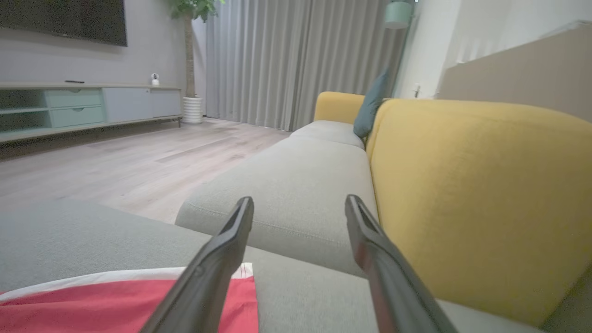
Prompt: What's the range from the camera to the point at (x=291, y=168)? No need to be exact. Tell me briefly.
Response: Approximately 86 centimetres.

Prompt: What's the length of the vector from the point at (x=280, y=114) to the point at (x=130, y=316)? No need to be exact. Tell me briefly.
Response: Best guess: 375 centimetres.

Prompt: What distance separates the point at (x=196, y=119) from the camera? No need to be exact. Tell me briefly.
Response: Somewhere near 335 centimetres.

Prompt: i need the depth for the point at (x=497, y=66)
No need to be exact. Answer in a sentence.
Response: It's 82 centimetres away.

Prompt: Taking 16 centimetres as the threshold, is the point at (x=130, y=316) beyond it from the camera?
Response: yes

